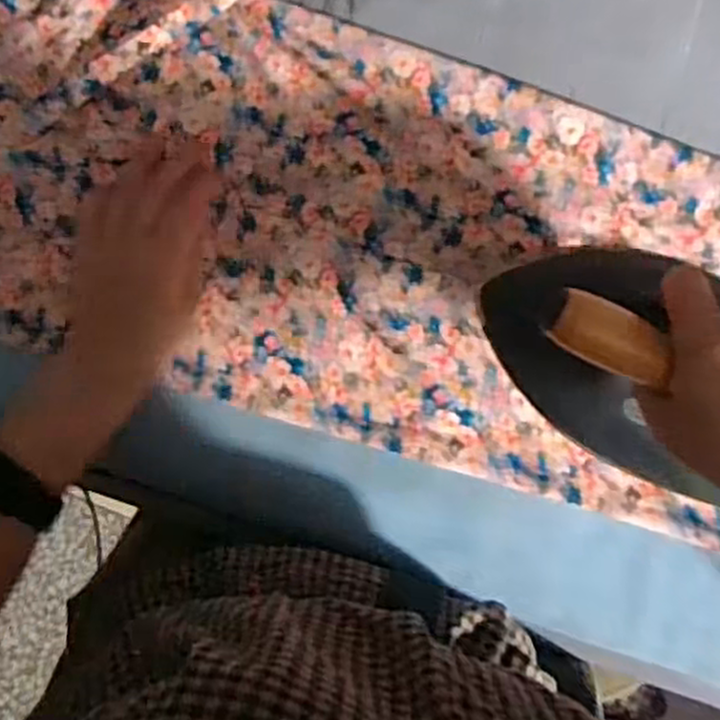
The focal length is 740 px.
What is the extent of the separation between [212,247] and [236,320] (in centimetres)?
5.2

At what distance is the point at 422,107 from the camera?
475 mm

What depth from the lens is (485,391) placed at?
51.1 centimetres

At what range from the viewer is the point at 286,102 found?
46.7cm

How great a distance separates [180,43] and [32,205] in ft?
0.49

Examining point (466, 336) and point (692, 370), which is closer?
point (692, 370)

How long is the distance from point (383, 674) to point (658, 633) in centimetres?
27.2

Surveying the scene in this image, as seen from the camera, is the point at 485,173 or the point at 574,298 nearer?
the point at 574,298

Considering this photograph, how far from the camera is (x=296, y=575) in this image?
1.503ft

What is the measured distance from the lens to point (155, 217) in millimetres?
430

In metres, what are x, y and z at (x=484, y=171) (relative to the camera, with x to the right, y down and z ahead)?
(0.079, -0.126, 0.483)

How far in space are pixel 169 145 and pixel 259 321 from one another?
133mm

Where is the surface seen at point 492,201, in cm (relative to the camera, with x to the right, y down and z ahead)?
(8.3, -10.7, 48.4)

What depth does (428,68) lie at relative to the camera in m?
0.46

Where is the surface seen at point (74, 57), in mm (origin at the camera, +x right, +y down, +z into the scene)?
(-188, -198, 438)

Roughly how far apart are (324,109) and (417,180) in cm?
7.8

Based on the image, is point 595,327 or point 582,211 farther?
point 582,211

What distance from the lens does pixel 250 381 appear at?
1.645 ft

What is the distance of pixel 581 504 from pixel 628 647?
9.0 cm

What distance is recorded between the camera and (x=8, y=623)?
1.378 ft

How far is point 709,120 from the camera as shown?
489mm
